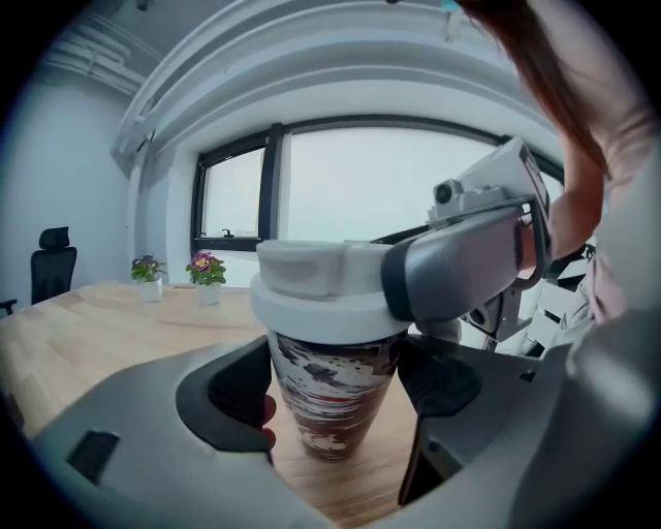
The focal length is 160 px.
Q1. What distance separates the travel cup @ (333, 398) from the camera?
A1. It's roughly 0.092 m from the lens.

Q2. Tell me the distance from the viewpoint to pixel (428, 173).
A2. Roughly 0.817 m from the viewpoint.

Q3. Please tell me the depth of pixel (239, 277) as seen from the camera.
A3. Looks like 1.182 m.

